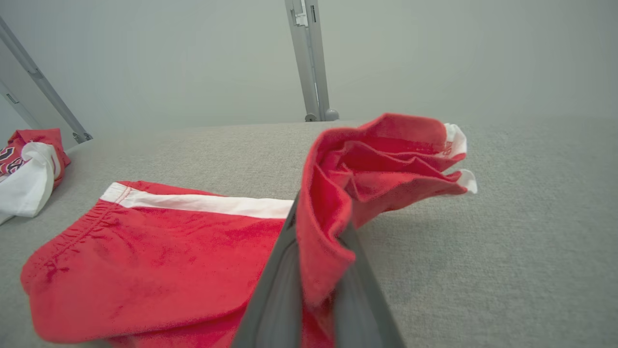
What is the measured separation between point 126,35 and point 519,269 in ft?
3.196

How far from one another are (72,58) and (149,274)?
101.6 cm

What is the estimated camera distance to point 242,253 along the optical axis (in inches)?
6.88

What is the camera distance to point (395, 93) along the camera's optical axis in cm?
63.4

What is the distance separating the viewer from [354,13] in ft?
1.783

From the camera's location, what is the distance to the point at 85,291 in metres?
0.154

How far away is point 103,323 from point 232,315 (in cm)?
7.9

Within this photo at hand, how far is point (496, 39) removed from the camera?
1.685 feet

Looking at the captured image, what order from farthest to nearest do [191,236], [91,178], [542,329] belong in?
[91,178], [191,236], [542,329]

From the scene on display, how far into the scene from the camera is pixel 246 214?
19.8 cm

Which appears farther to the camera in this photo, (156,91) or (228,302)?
(156,91)

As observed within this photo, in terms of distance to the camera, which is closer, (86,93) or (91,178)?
(91,178)

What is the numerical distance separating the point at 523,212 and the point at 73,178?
0.582m

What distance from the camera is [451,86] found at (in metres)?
0.592

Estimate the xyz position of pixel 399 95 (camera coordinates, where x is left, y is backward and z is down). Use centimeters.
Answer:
(-24.4, -63.7, -20.6)

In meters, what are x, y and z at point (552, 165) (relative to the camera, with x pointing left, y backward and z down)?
(-0.244, -0.229, -0.008)

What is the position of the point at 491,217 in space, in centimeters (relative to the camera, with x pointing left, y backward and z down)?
(-15.0, -19.3, 3.7)

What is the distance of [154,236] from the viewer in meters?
0.186

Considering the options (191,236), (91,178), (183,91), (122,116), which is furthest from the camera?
(122,116)

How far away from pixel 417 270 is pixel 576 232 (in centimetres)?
12.8

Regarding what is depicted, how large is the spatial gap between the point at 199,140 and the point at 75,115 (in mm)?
944

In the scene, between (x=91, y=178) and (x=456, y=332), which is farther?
(x=91, y=178)

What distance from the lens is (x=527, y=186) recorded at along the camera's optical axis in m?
0.211
